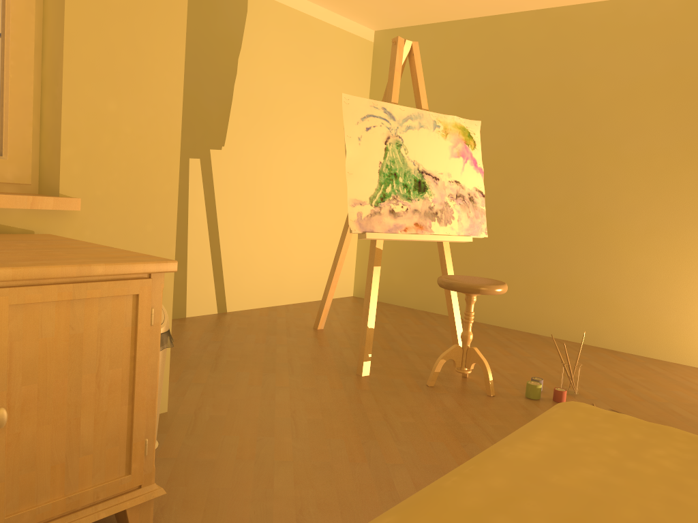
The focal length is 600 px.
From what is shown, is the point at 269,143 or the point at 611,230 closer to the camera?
the point at 611,230

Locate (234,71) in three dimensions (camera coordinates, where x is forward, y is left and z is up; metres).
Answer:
(4.23, 0.80, 1.33)

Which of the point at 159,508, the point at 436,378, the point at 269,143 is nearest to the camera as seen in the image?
the point at 159,508

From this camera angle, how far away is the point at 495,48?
4681 millimetres

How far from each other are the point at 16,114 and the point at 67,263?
926mm

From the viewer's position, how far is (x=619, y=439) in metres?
1.35

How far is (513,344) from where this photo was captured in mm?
4155

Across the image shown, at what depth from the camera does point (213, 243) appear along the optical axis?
14.0ft

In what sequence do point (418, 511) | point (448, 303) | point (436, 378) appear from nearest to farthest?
point (418, 511) → point (436, 378) → point (448, 303)

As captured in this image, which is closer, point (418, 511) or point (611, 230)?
point (418, 511)

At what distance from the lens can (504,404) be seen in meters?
2.86

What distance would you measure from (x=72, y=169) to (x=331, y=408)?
1402 millimetres

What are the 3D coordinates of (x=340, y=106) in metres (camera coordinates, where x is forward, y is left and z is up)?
(5.15, 0.07, 1.32)

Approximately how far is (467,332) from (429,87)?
2.71 m

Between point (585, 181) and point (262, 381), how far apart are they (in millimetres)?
2766

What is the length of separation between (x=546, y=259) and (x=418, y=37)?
217 cm

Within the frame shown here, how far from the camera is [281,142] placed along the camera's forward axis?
4.66 meters

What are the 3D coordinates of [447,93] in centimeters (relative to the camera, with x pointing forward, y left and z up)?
(495, -81, 138)

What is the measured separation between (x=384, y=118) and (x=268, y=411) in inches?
65.5

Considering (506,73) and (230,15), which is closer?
(230,15)

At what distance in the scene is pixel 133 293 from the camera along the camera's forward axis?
57.3 inches

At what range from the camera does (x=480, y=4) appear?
4457 millimetres

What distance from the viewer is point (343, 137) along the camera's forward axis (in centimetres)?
523
